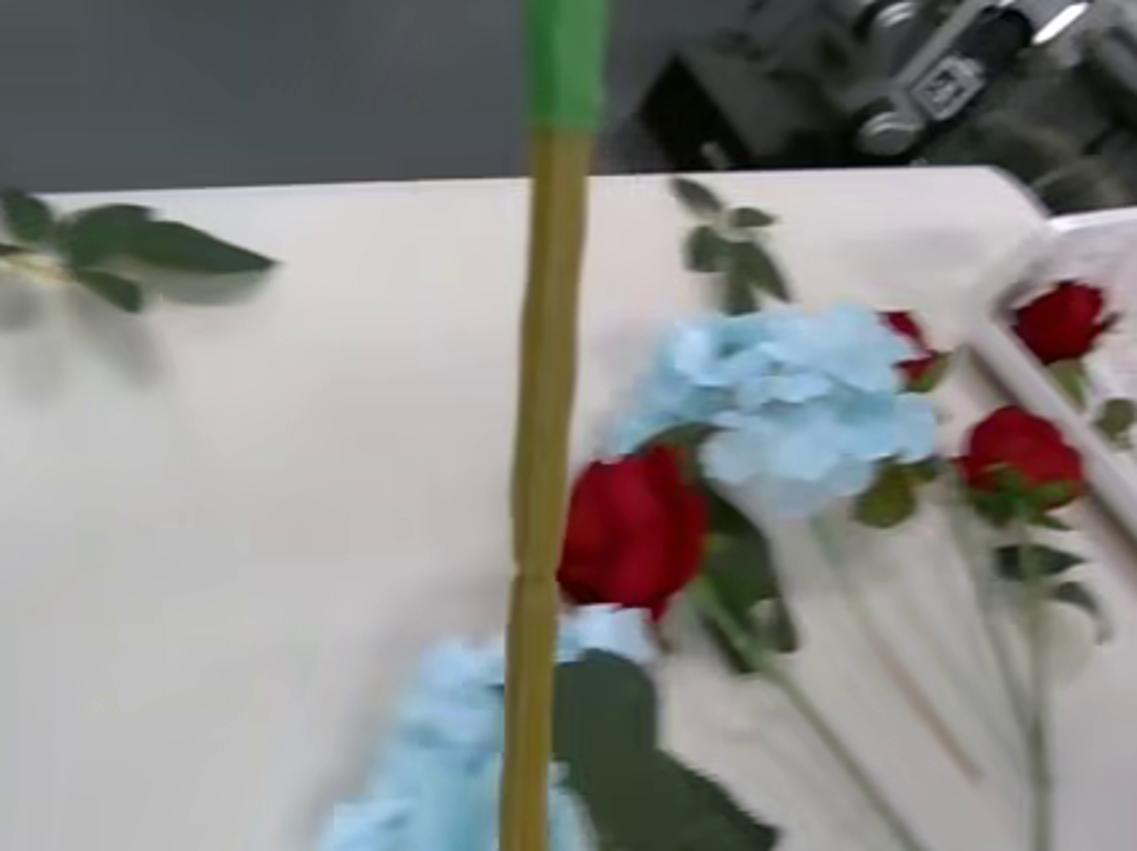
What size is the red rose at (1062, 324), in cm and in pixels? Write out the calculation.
Physical size ≈ 7.4 cm
Endpoints: (1026, 346), (1104, 299)
Size in the image = √((1104 − 1026)² + (346 − 299)²) = 91 px
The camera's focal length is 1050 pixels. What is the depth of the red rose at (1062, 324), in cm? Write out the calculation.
Depth = focal length × physical size / size in the image = 1050 × 7.4 / 91 = 85.4 cm
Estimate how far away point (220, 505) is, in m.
0.425
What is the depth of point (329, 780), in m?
0.379
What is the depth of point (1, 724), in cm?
33.5
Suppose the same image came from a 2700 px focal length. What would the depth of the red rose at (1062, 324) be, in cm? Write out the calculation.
Depth = focal length × physical size / size in the image = 2700 × 7.4 / 91 = 219.6 cm
